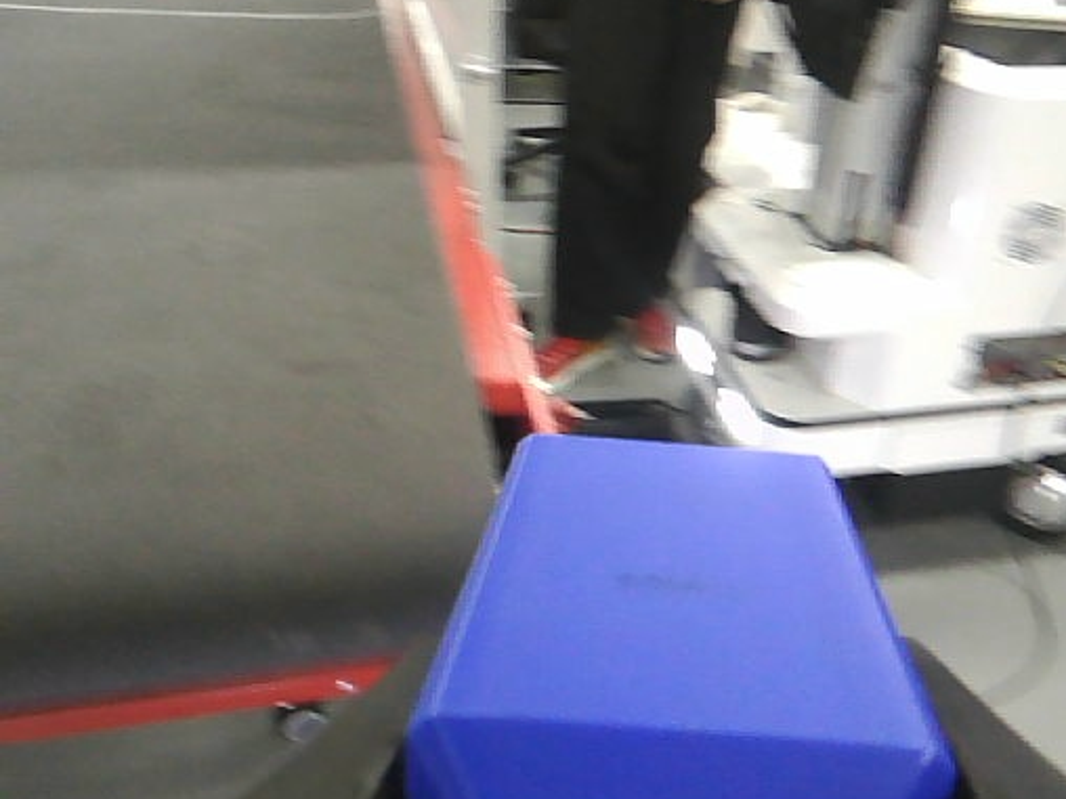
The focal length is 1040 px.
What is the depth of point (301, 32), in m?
1.442
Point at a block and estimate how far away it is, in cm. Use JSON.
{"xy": [672, 680], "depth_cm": 9.0}
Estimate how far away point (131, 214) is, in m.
0.835
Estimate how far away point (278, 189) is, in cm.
91.4
